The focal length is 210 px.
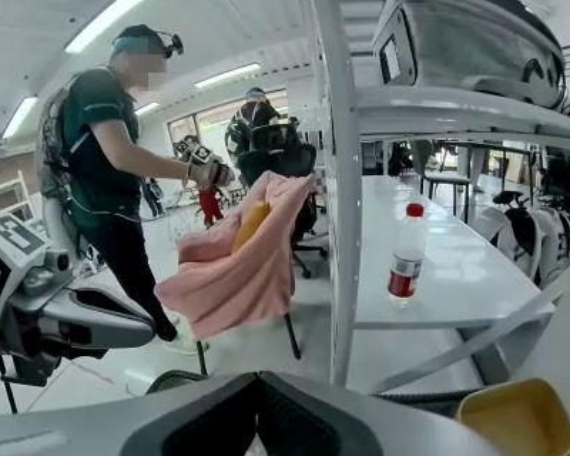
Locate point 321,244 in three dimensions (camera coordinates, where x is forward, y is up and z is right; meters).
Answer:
(2.101, -0.155, 0.357)

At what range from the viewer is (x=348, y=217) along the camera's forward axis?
292 millimetres

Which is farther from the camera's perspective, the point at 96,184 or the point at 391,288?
the point at 96,184

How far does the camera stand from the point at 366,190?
1.44m

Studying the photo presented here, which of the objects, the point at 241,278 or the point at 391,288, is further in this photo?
the point at 241,278

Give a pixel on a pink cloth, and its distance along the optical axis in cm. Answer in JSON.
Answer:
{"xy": [238, 274], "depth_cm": 73.3}

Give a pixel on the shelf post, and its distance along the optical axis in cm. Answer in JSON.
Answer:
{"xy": [339, 154], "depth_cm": 27.4}

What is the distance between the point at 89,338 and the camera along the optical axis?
0.13 meters

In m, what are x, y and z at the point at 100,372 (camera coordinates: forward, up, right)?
(0.849, -0.849, -1.144)

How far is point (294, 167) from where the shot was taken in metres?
1.39

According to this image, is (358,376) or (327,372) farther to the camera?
(327,372)

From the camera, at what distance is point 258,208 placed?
92.4 centimetres

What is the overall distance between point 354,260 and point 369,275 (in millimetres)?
275

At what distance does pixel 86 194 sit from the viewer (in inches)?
25.17

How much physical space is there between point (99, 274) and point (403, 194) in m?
3.44

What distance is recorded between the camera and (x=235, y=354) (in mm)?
966

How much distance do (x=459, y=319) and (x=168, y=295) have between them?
864 mm

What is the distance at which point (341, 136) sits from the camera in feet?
0.88

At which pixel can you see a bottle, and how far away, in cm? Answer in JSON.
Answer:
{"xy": [408, 250], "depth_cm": 38.0}

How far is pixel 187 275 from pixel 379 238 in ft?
2.28
